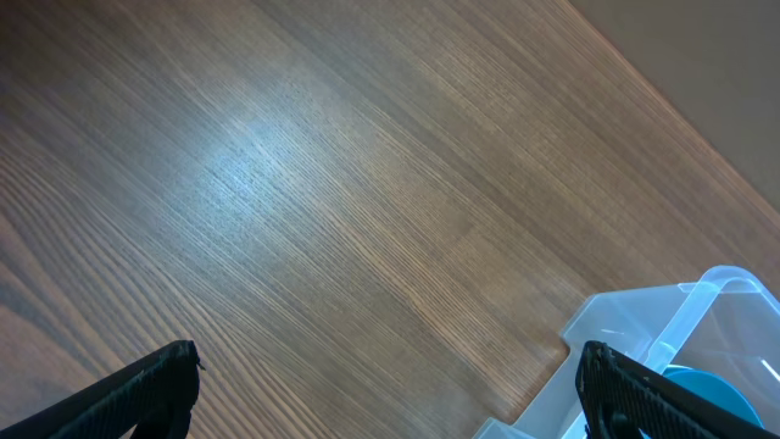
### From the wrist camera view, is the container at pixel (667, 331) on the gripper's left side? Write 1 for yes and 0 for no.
0

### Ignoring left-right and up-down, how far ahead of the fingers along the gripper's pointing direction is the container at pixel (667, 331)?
0.129 metres

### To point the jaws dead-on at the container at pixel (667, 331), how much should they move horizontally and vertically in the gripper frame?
0.182 metres right, then 0.106 metres down

